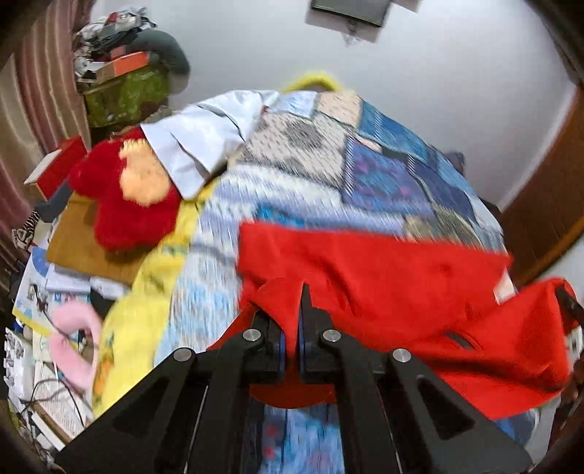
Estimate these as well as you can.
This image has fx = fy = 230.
distance from the plush toy at <128, 193> to the point at <384, 166> is roughly 61 cm
Seen from the camera, the plush toy at <128, 193> lies at a depth of 30 cm.
The z-distance from the camera to the patchwork bed at <321, 171> is 46 cm.
In this image, the depth of the point at <466, 178> is roughly 150 cm.
The range from the camera to the point at <212, 342> is 22 cm.
Between the point at <158, 75> and the point at <365, 241>, the object deeper in the scene is the point at <158, 75>.
